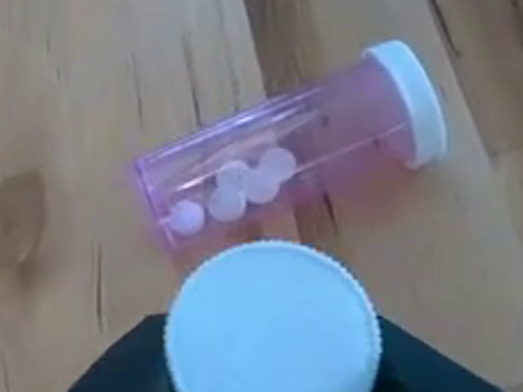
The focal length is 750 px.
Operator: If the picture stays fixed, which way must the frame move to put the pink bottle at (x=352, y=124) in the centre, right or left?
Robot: right
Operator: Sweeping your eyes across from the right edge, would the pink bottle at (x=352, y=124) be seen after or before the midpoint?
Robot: before
